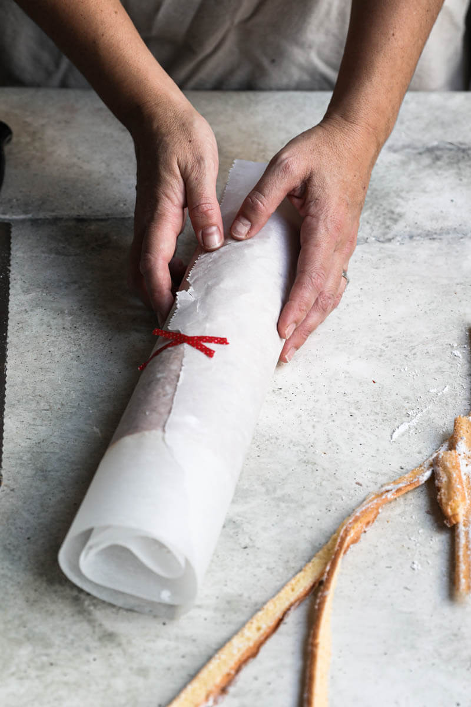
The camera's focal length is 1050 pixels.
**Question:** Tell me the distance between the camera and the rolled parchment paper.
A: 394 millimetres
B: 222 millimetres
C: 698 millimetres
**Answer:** C

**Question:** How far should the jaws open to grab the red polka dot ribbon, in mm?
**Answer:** 7 millimetres

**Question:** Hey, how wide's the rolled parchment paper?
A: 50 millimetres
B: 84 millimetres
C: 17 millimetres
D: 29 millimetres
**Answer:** B

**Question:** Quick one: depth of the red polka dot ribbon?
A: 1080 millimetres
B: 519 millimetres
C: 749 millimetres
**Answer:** C

